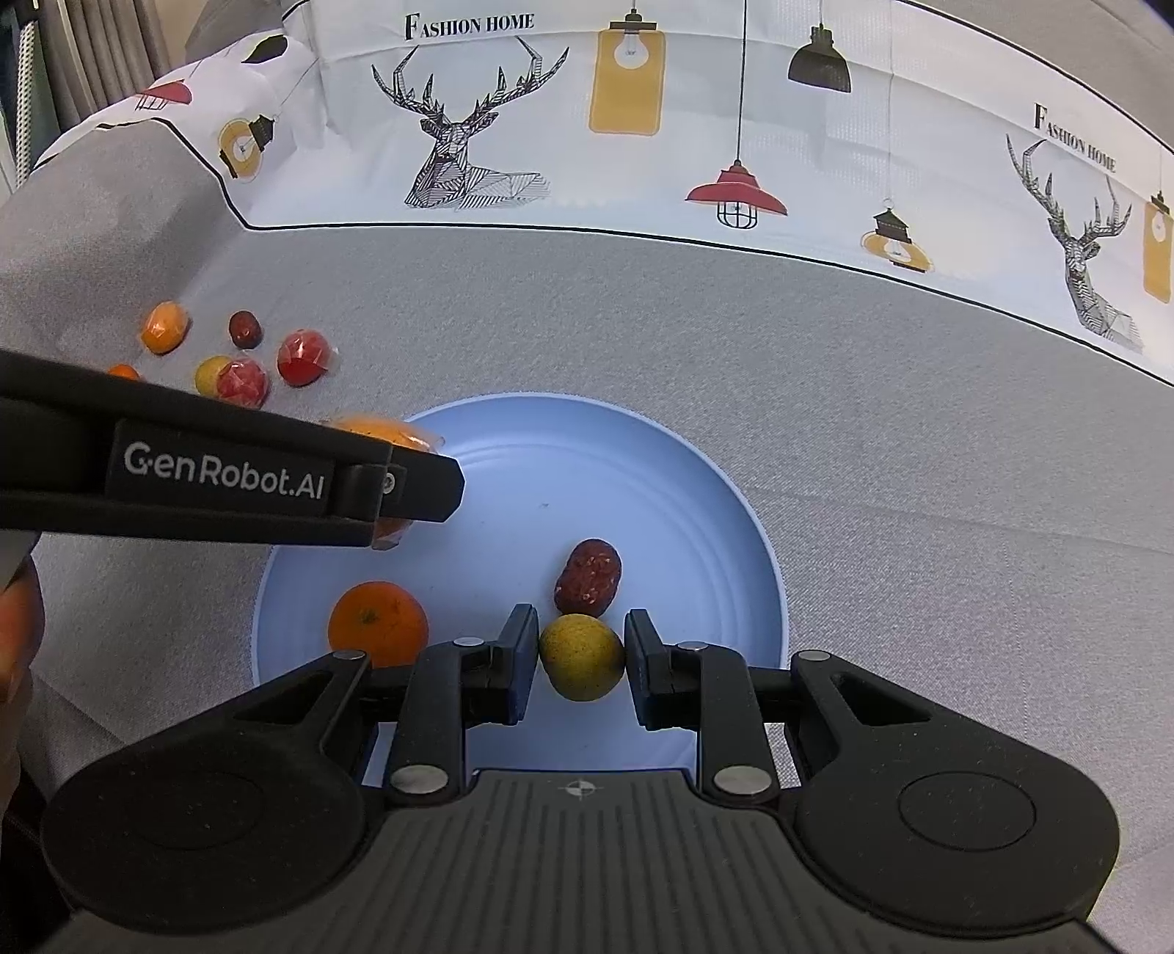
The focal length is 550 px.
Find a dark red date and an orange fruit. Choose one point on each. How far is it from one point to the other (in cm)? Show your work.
Dark red date: pixel (589, 577), depth ≈ 19.8 cm
Orange fruit: pixel (163, 327), depth ≈ 30.3 cm
Difference in the image plane ≈ 34.6 cm
Depth difference = 30.3 − 19.8 = 10.5 cm
Total distance = √(difference in the image plane² + depth difference²) = √(34.6² + 10.5²) = 36.2 cm
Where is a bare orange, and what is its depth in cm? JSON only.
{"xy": [378, 624], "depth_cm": 17.5}
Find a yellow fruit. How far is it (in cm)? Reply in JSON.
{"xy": [582, 657], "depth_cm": 12.8}
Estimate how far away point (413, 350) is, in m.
0.300
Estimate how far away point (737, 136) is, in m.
0.377
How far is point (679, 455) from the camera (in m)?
0.225
